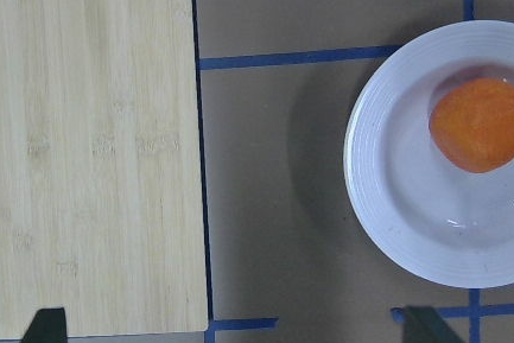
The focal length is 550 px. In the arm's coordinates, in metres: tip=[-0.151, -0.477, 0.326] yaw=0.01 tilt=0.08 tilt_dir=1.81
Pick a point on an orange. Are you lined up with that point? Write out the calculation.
Orange: pixel (483, 122)
Spot straight below the gripper: (211, 174)
Gap right in the picture: about 0.205 m
Gap up in the picture: about 0.045 m
Picture right, in the arm's axes = (cos(yaw), sin(yaw)) = (cos(0.01), sin(0.01)) = (1.000, 0.010)
Picture up, in the arm's axes = (-sin(yaw), cos(yaw)) = (-0.010, 1.000)
Move = gap right * picture right + gap up * picture up = 0.205 * (1.000, 0.010) + 0.045 * (-0.010, 1.000) = (0.205, 0.047) m
Target = tip + move = (-0.151, -0.477) + (0.205, 0.047) = (0.054, -0.430) m
Length of the move = sqrt(0.205^2 + 0.047^2) = 0.210 m
Lined up (within 0.02 m)? 0.210 >= 0.02, so no
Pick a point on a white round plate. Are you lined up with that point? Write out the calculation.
White round plate: pixel (459, 228)
Spot straight below the gripper: (211, 174)
Gap right in the picture: about 0.216 m
Gap up in the picture: about -0.049 m
Picture right, in the arm's axes = (cos(yaw), sin(yaw)) = (cos(0.01), sin(0.01)) = (1.000, 0.010)
Picture up, in the arm's axes = (-sin(yaw), cos(yaw)) = (-0.010, 1.000)
Move = gap right * picture right + gap up * picture up = 0.216 * (1.000, 0.010) + (-0.049) * (-0.010, 1.000) = (0.216, -0.047) m
Target = tip + move = (-0.151, -0.477) + (0.216, -0.047) = (0.065, -0.524) m
Length of the move = sqrt(0.216^2 + (-0.047)^2) = 0.221 m
Lined up (within 0.02 m)? 0.221 >= 0.02, so no
